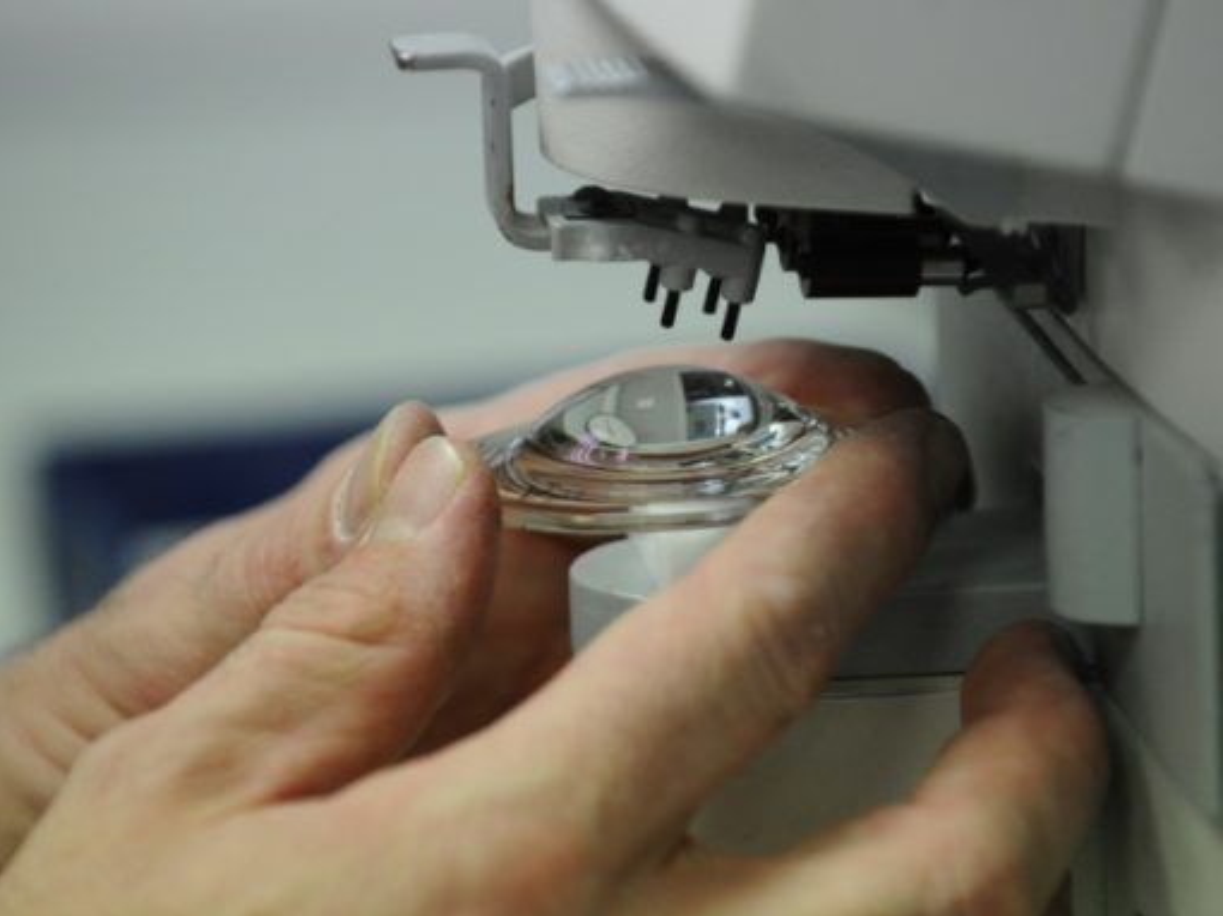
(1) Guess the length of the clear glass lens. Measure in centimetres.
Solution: The object referred to as the clear glass lens is roughly 6.3 cm long.
